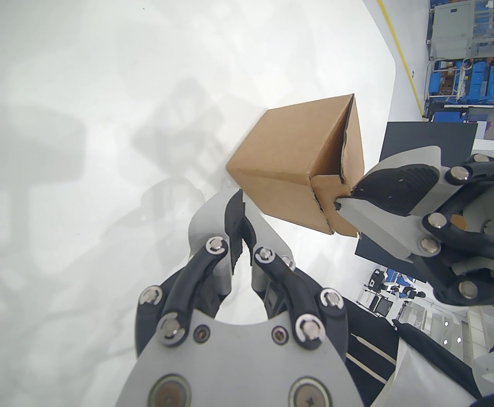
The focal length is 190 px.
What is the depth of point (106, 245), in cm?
12.4
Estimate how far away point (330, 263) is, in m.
0.436
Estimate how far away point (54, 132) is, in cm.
9.3
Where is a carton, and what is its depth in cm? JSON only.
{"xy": [301, 158], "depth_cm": 12.4}
